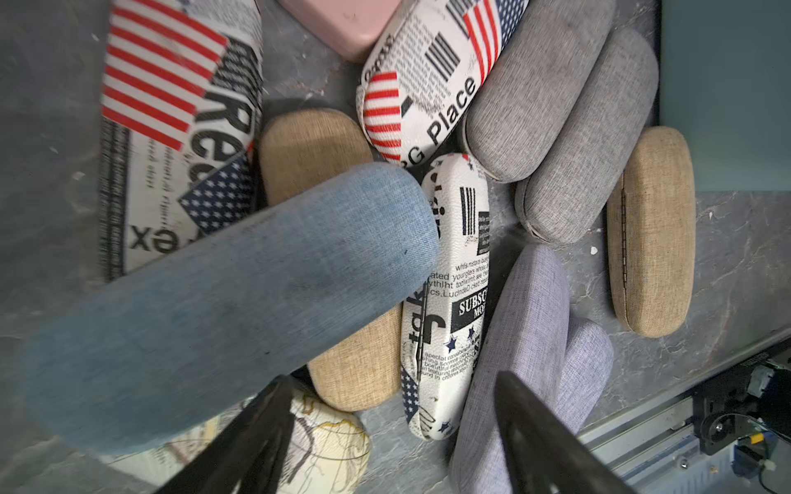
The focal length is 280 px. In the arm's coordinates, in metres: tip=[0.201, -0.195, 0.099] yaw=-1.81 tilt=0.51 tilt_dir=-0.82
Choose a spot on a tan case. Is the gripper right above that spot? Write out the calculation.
Tan case: pixel (652, 199)
Where the gripper would land: (362, 328)
Gap right in the image: about 0.220 m
Gap up in the image: about 0.070 m
Image right, in the arm's axes = (cos(yaw), sin(yaw)) = (cos(-1.81), sin(-1.81)) = (-0.237, -0.972)
Image up, in the arm's axes = (-sin(yaw), cos(yaw)) = (0.972, -0.237)
Move = gap right * image right + gap up * image up = 0.220 * (-0.237, -0.972) + 0.070 * (0.972, -0.237) = (0.016, -0.230) m
Goal = tip + move = (0.201, -0.195) + (0.016, -0.230) = (0.217, -0.425) m
Distance to move = sqrt(0.016^2 + (-0.230)^2) = 0.231 m
Lined up (within 0.02 m)? 0.231 >= 0.02, so no
